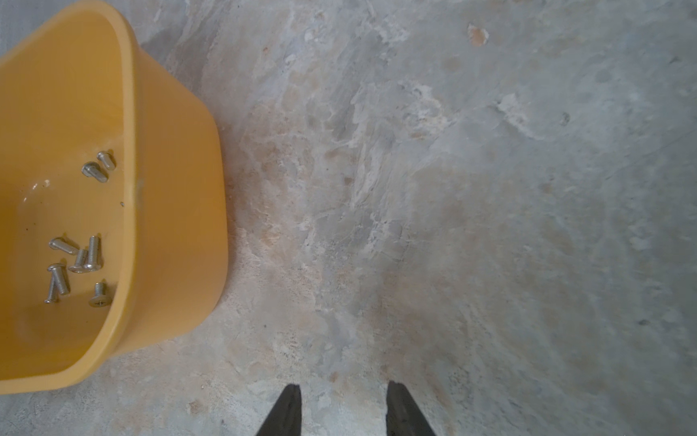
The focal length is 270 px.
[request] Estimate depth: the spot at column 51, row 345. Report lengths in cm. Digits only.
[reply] 20.5
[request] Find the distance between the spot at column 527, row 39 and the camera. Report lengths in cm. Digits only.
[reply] 13.1
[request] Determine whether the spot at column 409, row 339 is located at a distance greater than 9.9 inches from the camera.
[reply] No
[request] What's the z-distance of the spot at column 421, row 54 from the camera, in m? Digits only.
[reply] 0.146
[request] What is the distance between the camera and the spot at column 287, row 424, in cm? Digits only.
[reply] 6.9
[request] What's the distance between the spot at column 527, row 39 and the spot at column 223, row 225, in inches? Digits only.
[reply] 6.8
